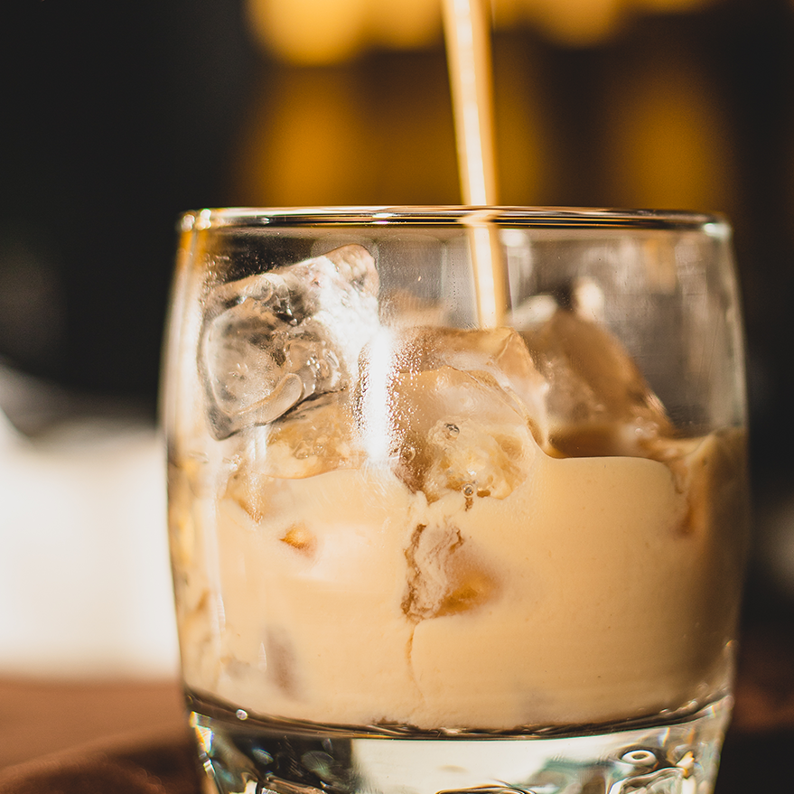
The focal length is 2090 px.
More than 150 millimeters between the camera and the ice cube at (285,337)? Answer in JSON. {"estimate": true}
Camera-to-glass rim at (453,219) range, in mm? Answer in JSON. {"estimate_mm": 281}
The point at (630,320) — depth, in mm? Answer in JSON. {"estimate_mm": 299}
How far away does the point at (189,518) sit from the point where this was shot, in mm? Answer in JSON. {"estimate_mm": 294}
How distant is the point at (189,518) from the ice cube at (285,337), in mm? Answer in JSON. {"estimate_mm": 32}
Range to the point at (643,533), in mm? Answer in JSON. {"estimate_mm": 284}
